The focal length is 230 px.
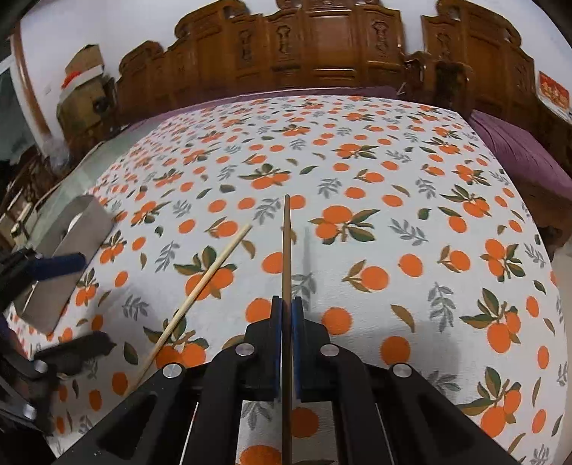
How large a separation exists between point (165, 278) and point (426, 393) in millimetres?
212

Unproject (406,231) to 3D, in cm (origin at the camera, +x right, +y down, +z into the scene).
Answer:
(10.7, -0.2, 18.7)

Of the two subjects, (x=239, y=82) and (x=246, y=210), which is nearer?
(x=246, y=210)

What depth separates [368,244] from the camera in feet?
0.61

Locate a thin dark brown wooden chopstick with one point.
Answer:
(287, 249)

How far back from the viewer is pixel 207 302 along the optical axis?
0.561 ft

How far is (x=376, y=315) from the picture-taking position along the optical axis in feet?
0.47

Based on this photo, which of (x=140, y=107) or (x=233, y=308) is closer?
(x=233, y=308)

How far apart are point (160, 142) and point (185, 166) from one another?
0.23 meters

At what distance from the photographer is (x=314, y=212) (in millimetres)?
220

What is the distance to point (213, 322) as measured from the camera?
15.8 cm

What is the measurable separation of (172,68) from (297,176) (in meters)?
1.58

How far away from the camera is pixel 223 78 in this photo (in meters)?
1.11

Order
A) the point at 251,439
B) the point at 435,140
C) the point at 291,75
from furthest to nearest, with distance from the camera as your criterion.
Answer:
the point at 291,75
the point at 435,140
the point at 251,439

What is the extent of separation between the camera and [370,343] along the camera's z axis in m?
0.13

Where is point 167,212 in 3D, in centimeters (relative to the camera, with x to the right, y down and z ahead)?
(-14.7, -2.6, 26.3)

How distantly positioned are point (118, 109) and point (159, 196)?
2028 millimetres

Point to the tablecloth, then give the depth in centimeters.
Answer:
(401, 204), 21.0 centimeters

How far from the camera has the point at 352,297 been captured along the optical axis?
0.511 ft
